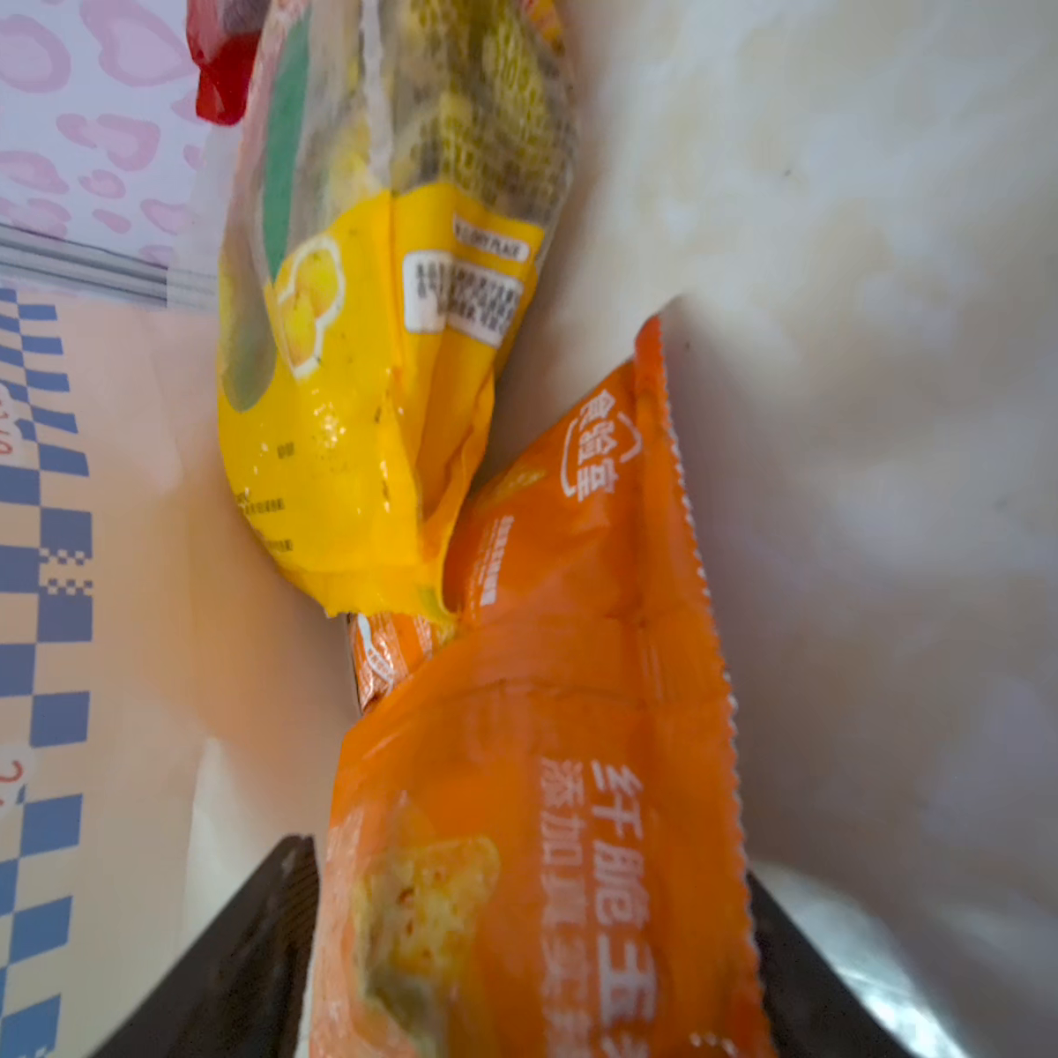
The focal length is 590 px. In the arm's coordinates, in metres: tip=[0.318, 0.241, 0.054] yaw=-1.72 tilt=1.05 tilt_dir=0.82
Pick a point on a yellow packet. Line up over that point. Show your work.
Yellow packet: at (407, 137)
Where the gripper would land: (487, 870)
Gap right in the image ≈ -0.018 m
Gap up in the image ≈ 0.122 m
Image right, in the arm's axes = (cos(yaw), sin(yaw)) = (cos(-1.72), sin(-1.72)) = (-0.149, -0.989)
Image up, in the arm's axes = (-sin(yaw), cos(yaw)) = (0.989, -0.149)
Move = gap right · image right + gap up · image up = -0.018 · (-0.149, -0.989) + 0.122 · (0.989, -0.149) = (0.123, 0.000) m
New position = tip + move = (0.318, 0.241) + (0.123, 0.000) = (0.441, 0.241) m
Length of the move = √(0.123² + 0.000²) = 0.123 m
Lined up before moving (within 0.02 m)? 0.123 ≥ 0.02, so no
